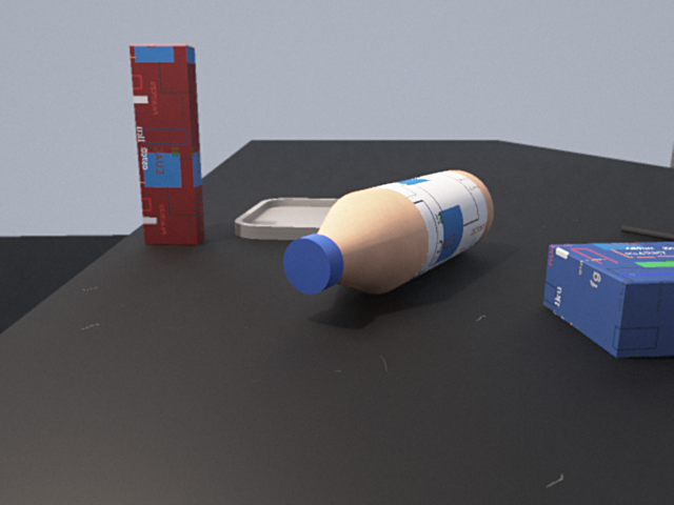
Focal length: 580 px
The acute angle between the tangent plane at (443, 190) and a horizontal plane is 36°.
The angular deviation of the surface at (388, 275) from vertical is 28°.
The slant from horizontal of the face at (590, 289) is 90°.
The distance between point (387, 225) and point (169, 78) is 23.5cm.
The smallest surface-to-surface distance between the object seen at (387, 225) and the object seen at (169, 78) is 15.0cm.
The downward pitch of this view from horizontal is 14°.
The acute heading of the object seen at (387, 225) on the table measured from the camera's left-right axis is 57°.
